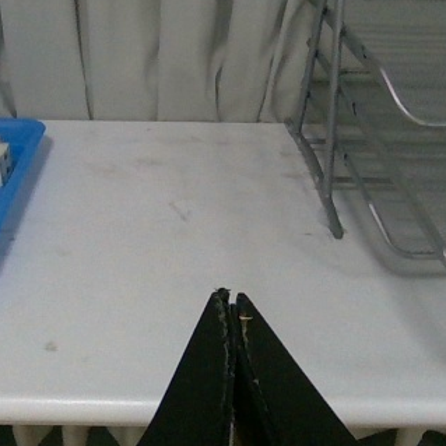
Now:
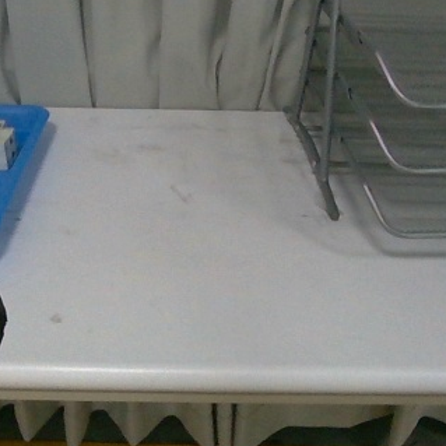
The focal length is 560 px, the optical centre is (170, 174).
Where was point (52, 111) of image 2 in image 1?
[48, 124]
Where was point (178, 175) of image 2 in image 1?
[177, 191]
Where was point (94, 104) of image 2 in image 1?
[91, 116]
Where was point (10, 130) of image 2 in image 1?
[5, 145]
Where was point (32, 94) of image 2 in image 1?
[28, 107]
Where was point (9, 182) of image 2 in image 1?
[3, 200]
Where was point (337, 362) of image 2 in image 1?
[343, 393]
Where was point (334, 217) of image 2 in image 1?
[338, 235]
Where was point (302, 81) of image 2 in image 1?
[304, 93]
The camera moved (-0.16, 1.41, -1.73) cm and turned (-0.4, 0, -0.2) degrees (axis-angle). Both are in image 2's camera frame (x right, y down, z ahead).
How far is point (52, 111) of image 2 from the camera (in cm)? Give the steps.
Same point in image 1: (48, 124)
Lens distortion: small
Without the rotation = (48, 124) rotated by (0.4, 0, 0.2) degrees = (48, 120)
Shift in y = 120 - 111 = 9 px, too small to triangulate
Depth by eye ≈ 82.1 cm
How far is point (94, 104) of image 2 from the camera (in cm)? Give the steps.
Same point in image 1: (91, 116)
Lens distortion: small
Without the rotation = (91, 116) rotated by (0.4, 0, 0.2) degrees = (91, 112)
Shift in y = 112 - 104 = 8 px, too small to triangulate
Depth by eye ≈ 82.3 cm
